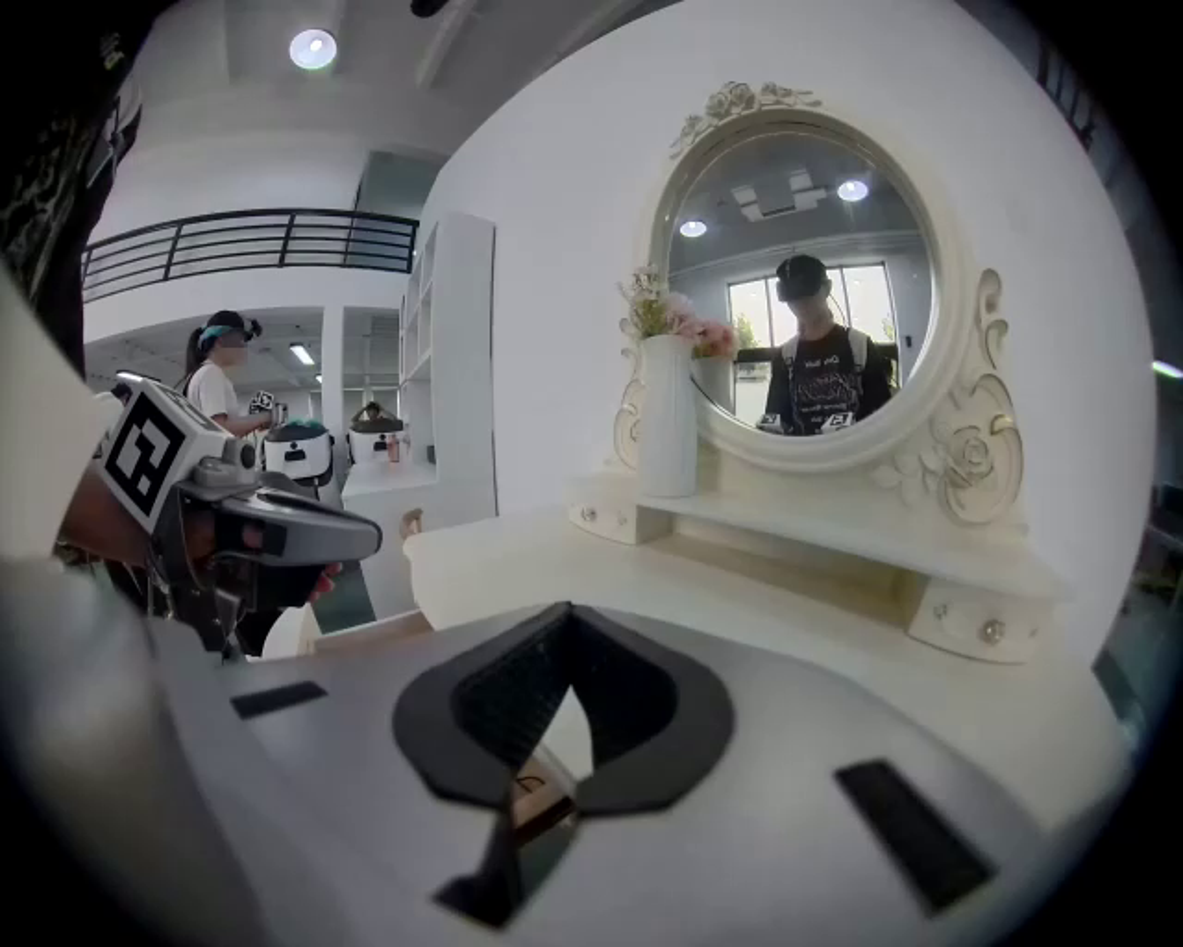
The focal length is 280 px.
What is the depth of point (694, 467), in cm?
40.0
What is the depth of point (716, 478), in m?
0.433
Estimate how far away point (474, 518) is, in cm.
114.2
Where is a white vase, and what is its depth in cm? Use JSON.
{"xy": [668, 465], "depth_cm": 39.6}
